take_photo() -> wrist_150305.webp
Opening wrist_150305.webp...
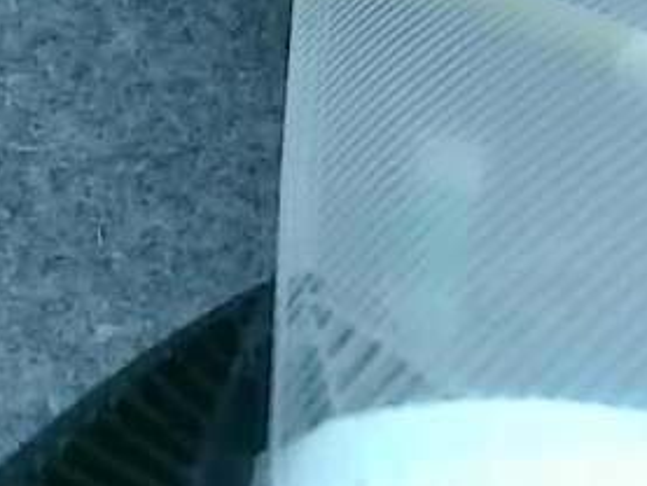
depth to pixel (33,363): 10 in.
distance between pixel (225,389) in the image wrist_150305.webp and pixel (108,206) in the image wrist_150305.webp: 5 in.
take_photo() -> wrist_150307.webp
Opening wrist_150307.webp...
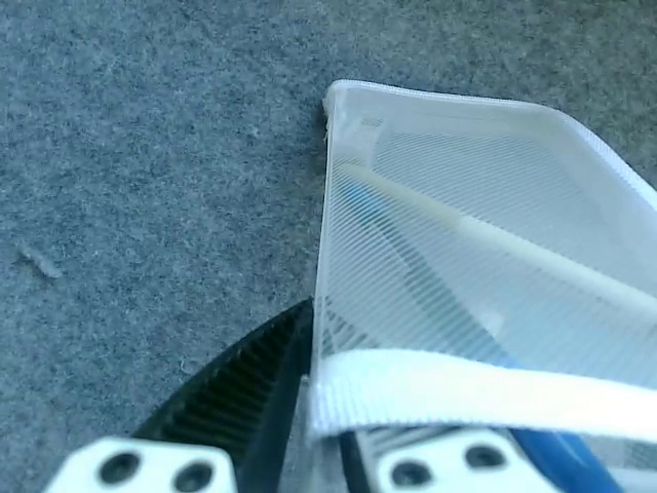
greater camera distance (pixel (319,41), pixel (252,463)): Pixel (319,41).
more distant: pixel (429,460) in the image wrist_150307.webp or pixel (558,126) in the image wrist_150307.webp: Pixel (558,126) in the image wrist_150307.webp.
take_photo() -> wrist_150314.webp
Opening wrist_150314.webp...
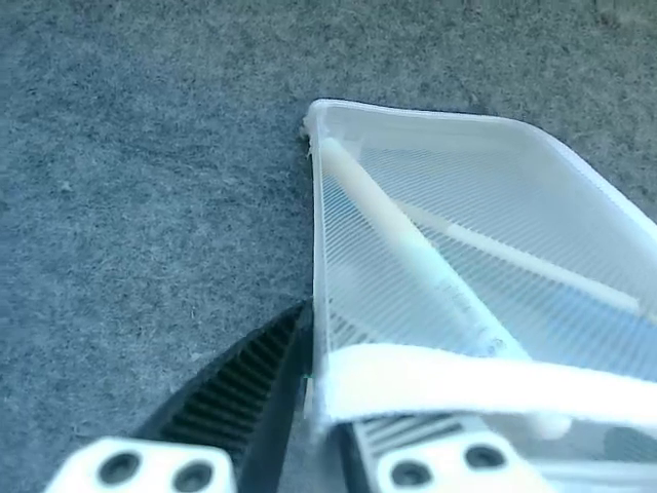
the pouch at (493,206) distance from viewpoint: 9 in.
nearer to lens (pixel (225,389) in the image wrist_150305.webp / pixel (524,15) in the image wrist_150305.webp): Pixel (225,389) in the image wrist_150305.webp.
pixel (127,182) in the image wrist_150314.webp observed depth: 10 in.
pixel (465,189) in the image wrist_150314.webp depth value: 10 in.
